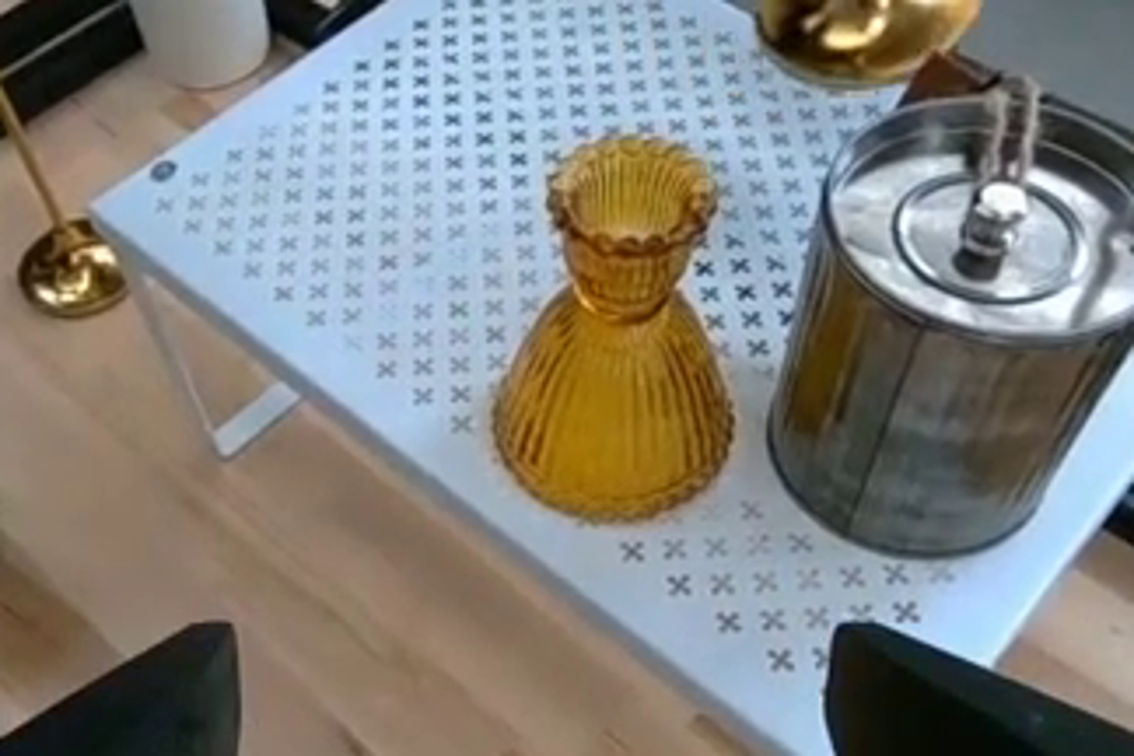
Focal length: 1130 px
Input: What is the depth value of the silver tin located at (981, 288)?
(A) 24.5 cm
(B) 46.5 cm
Output: A
Input: What does the silver tin located at (981, 288) measure lengthwise?
(A) 11.4 cm
(B) 7.6 cm
Output: A
Input: Determine whether the silver tin located at (981, 288) is wider than 20 cm.
(A) No
(B) Yes
Output: A
